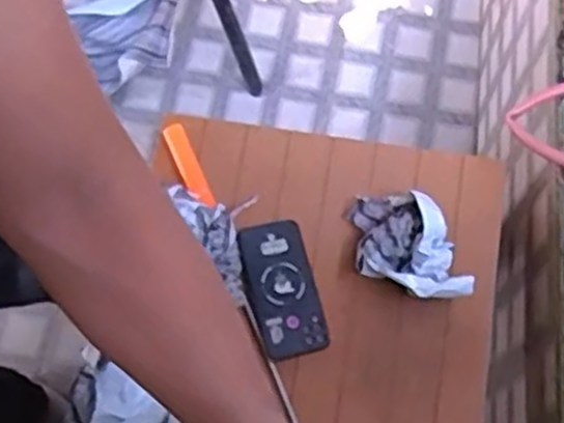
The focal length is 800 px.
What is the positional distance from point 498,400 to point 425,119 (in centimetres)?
62.1

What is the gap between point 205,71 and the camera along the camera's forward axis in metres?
1.568

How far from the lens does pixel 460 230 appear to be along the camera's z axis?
1.018 metres

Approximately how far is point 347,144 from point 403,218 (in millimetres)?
158

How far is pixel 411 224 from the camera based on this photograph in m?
0.935

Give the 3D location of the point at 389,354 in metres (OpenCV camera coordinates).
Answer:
(0.128, 0.170, 0.957)

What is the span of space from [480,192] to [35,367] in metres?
0.852

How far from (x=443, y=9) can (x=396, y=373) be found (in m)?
0.922

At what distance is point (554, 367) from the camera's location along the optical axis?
895 millimetres

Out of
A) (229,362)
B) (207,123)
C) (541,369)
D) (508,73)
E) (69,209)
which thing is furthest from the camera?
(508,73)

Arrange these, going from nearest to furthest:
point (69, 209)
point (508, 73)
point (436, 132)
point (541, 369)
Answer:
point (69, 209) < point (541, 369) < point (508, 73) < point (436, 132)

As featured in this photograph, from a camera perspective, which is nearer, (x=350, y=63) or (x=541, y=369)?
(x=541, y=369)

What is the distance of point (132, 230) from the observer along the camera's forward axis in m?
0.392

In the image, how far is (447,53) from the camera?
1597mm

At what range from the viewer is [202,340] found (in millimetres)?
421

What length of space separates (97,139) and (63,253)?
0.061 m

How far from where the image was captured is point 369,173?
41.03 inches

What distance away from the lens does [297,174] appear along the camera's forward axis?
1032 millimetres

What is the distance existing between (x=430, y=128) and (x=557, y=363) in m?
0.741

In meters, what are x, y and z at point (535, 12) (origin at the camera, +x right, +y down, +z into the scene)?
(0.354, -0.277, 1.114)

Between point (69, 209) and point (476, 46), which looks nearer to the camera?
point (69, 209)

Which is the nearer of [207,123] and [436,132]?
[207,123]

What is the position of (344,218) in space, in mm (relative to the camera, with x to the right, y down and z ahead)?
(79, 9, 1016)
